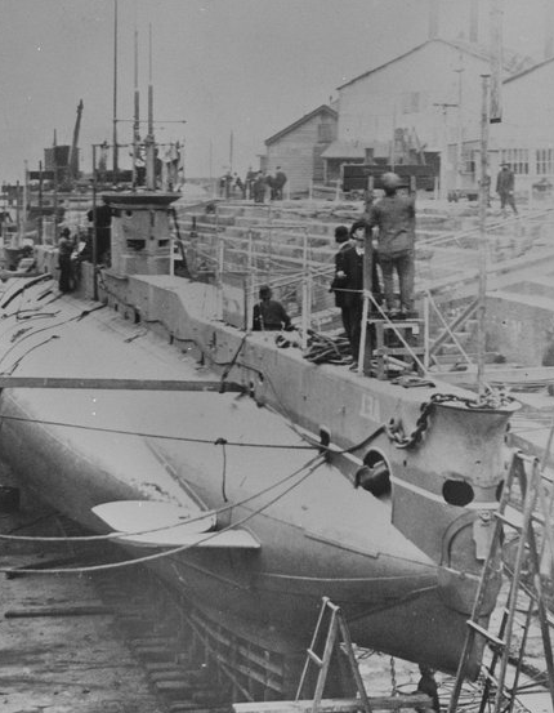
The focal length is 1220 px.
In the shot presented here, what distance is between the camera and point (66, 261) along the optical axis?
2449 cm

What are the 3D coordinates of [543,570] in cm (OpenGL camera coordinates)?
(356, -286, -1650)

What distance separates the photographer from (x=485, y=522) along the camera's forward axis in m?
10.5

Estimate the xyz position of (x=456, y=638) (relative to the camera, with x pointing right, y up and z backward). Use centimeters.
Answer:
(158, -248, -1082)

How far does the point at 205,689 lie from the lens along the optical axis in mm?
13179

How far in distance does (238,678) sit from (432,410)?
3705mm

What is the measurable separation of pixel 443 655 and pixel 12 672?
5.52m

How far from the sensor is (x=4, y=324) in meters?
24.2

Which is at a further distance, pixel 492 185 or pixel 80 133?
pixel 492 185

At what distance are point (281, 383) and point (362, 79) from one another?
26.5 metres

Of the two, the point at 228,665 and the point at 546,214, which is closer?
the point at 228,665

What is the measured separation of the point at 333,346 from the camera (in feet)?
44.1

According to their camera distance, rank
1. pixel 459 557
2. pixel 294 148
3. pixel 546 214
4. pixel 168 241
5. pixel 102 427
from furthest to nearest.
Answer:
pixel 294 148 > pixel 546 214 > pixel 168 241 > pixel 102 427 > pixel 459 557

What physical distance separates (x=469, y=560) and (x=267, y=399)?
423 cm

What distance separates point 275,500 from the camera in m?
12.0

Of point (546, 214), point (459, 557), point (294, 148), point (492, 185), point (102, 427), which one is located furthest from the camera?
point (294, 148)

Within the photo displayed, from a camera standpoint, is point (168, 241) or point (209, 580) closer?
point (209, 580)

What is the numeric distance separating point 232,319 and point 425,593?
21.2 feet

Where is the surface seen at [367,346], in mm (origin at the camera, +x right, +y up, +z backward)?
(933, 106, -12606)

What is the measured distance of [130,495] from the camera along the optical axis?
14030 millimetres

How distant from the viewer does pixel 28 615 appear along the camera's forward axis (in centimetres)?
1574

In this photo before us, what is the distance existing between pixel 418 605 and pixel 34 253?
71.6 ft

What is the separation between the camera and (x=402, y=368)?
40.3ft
